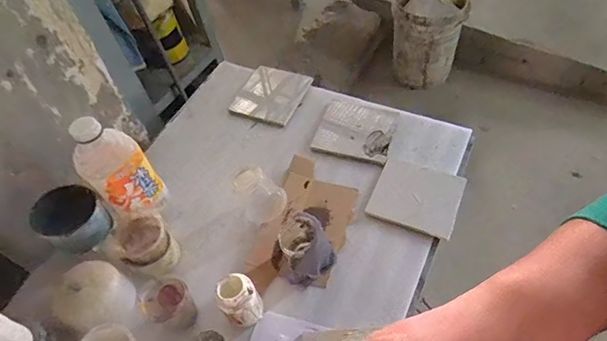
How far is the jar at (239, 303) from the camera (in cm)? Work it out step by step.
Edge pixels: (225, 276), (253, 325)
Actual size: about 8.3 cm
Apparent size = sqrt((253 - 225)^2 + (325 - 276)^2) = 56 px
Focal length: about 420 px
Distance from the camera = focal length * actual size / apparent size = 420 * 8.3 / 56 = 62.3 cm
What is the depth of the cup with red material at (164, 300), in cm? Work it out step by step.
Edge pixels: (138, 304), (195, 304)
Actual size: about 8.6 cm
Apparent size = 195 - 138 = 57 px
Distance from the camera = focal length * actual size / apparent size = 420 * 8.6 / 57 = 63.4 cm
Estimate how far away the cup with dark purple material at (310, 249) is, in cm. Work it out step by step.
Edge pixels: (304, 211), (304, 287)
Actual size: about 12.1 cm
Apparent size = 287 - 211 = 76 px
Distance from the camera = focal length * actual size / apparent size = 420 * 12.1 / 76 = 66.9 cm
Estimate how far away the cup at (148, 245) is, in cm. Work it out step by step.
Edge pixels: (117, 249), (181, 249)
Actual size: about 10.5 cm
Apparent size = 181 - 117 = 64 px
Distance from the camera = focal length * actual size / apparent size = 420 * 10.5 / 64 = 68.9 cm
